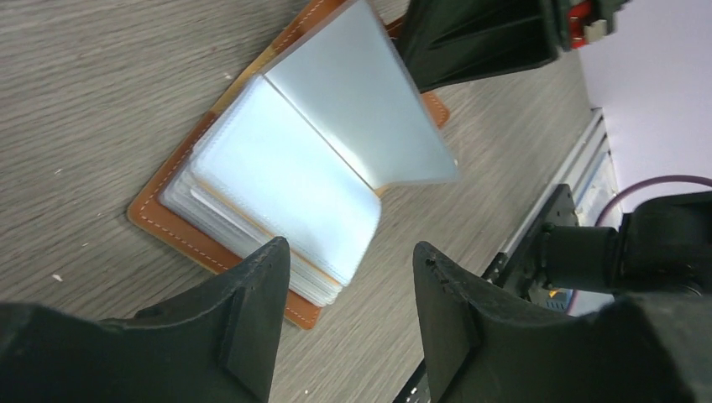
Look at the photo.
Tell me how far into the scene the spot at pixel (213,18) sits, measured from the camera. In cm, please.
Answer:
16.2 centimeters
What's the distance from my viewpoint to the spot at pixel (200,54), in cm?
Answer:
15.8 centimeters
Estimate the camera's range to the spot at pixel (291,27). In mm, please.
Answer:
182 millimeters
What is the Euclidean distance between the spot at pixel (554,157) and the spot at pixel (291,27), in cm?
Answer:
35.7 centimeters
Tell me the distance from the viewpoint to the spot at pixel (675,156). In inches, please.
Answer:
20.6 inches
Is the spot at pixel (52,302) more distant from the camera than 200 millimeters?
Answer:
no
